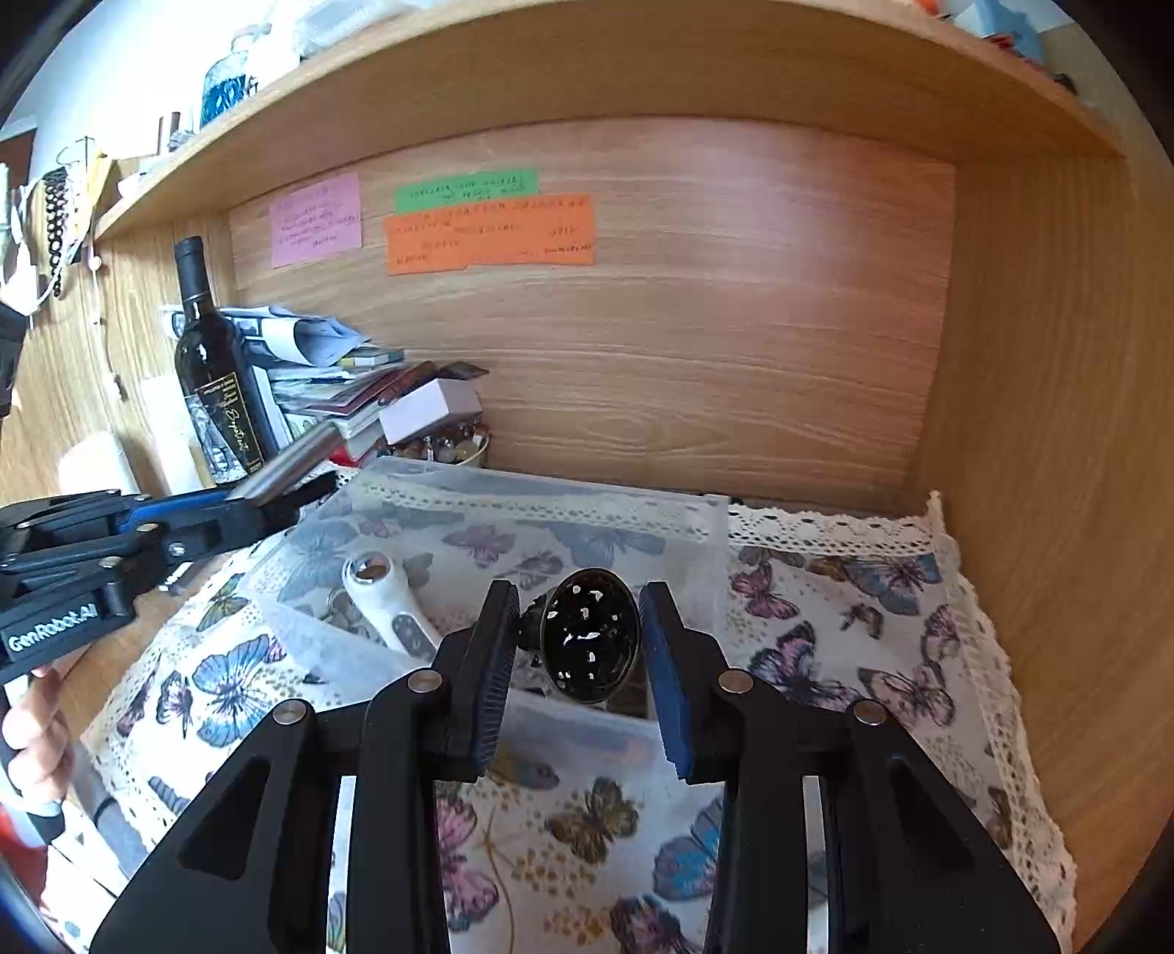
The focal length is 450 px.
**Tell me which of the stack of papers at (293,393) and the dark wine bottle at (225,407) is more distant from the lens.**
stack of papers

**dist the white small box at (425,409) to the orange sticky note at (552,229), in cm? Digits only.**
19.0

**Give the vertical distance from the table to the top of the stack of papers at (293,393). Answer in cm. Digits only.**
12.3

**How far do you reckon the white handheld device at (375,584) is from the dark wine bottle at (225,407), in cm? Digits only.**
21.2

